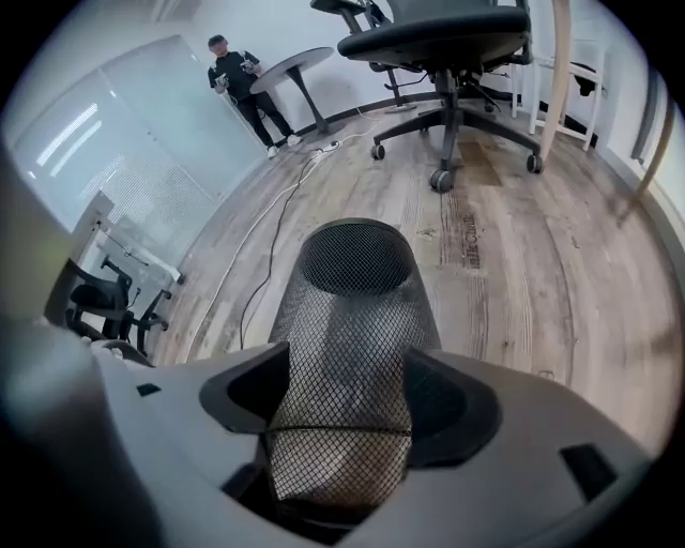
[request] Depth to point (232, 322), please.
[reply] About 46.5cm
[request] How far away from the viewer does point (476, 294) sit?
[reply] About 25.2cm
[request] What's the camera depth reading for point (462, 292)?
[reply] About 26.6cm
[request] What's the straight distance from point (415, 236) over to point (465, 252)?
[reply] About 11.9cm
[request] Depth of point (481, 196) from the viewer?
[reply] About 34.8cm
